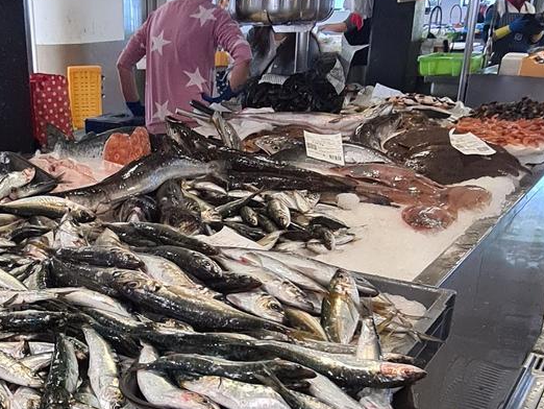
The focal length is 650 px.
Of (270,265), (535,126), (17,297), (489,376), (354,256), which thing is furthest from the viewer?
(535,126)

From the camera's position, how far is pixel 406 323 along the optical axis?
1646 mm

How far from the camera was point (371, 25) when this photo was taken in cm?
721

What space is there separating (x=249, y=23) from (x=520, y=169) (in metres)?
2.03

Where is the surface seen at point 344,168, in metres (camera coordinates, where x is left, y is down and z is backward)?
(-0.32, -0.15, -3.25)

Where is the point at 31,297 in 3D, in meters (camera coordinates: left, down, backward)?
(0.57, 0.22, -1.48)

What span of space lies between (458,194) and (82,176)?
1.58m

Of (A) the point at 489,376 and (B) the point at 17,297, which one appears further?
(A) the point at 489,376

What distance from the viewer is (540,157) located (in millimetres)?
4032

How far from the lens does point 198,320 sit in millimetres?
1433

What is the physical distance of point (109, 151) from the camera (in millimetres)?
3140

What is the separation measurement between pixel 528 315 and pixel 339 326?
9.58ft

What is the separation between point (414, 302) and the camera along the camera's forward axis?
1.85m

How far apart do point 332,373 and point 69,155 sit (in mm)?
2277

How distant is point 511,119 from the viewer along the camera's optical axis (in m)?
5.42

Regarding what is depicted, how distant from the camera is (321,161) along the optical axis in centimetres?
330

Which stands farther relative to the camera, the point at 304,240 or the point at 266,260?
the point at 304,240

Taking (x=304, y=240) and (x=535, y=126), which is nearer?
(x=304, y=240)

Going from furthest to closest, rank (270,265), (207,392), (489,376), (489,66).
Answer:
(489,66)
(489,376)
(270,265)
(207,392)

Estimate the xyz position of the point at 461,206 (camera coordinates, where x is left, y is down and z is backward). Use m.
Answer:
(-0.74, 0.02, -2.87)

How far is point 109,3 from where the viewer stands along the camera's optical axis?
45.0 feet

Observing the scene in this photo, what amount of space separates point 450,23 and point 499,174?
575 inches

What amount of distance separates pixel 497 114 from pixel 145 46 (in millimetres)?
2796
